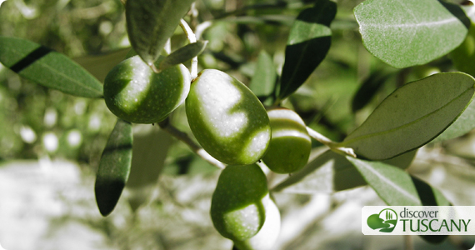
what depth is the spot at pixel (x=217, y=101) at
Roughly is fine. I'd say 0.08m.
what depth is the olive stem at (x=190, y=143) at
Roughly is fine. I'd say 0.11m.
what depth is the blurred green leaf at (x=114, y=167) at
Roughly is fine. I'd say 0.11m.
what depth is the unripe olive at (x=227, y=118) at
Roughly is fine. I'd say 0.08m.
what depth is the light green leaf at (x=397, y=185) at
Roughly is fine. I'd say 0.12m.
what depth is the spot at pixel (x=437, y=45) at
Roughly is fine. I'd say 0.10m.
